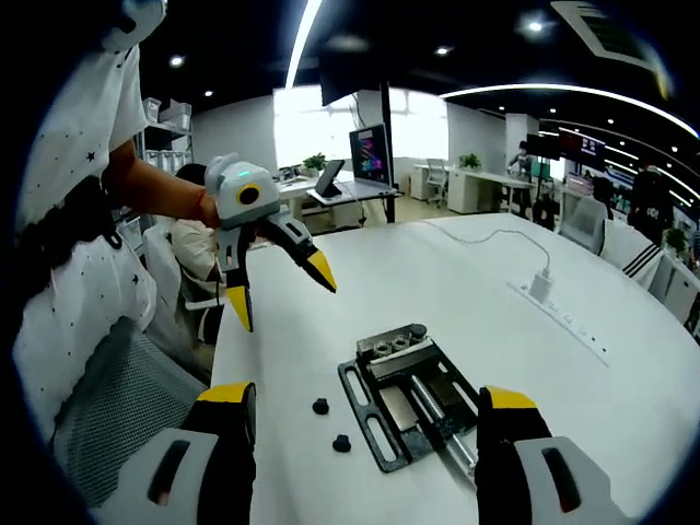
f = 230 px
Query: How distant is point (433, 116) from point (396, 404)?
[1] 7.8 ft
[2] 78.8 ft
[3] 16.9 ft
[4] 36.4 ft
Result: [3]
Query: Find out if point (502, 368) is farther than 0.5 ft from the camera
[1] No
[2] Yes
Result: [2]
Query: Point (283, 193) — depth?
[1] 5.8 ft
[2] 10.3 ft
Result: [1]
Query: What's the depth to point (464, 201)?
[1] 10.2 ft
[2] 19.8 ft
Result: [1]
